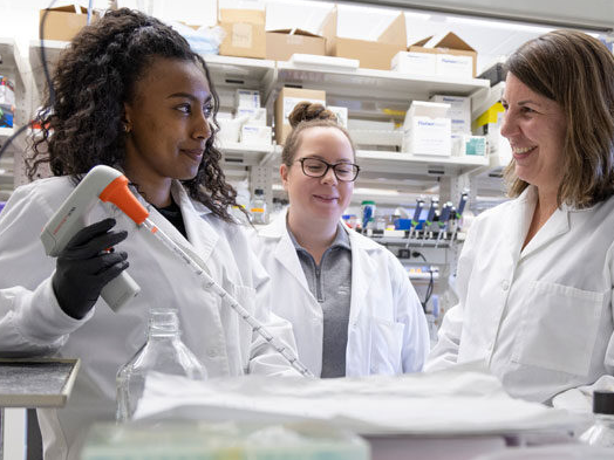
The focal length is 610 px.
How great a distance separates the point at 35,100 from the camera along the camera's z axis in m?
3.14

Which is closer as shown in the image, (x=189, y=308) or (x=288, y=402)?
(x=288, y=402)

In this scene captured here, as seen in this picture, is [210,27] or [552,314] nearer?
[552,314]

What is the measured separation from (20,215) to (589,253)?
1177 mm

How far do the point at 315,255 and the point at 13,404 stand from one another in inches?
65.0

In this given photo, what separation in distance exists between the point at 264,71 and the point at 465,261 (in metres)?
1.89

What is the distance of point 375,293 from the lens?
85.2 inches

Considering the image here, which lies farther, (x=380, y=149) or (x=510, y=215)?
(x=380, y=149)

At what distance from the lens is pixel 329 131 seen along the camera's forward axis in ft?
7.36

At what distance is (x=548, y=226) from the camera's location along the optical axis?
4.68 feet

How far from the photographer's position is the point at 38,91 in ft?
10.3

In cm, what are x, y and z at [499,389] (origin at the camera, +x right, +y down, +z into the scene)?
(18, 15, 55)

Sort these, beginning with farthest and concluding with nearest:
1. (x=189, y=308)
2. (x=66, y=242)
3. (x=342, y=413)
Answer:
(x=189, y=308) > (x=66, y=242) > (x=342, y=413)

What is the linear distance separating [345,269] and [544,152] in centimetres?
96

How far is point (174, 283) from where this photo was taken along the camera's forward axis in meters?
1.24

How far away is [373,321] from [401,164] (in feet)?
4.92

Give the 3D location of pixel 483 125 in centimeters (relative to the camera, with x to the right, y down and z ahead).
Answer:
(99, -59, 342)

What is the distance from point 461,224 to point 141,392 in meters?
2.64

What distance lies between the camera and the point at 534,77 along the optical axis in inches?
55.0

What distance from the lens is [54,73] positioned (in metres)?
1.52

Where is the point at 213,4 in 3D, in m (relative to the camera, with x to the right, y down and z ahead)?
(-0.75, -1.83, 4.97)

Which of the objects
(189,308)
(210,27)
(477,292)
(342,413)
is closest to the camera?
(342,413)

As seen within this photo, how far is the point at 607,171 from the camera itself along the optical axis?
1361 millimetres
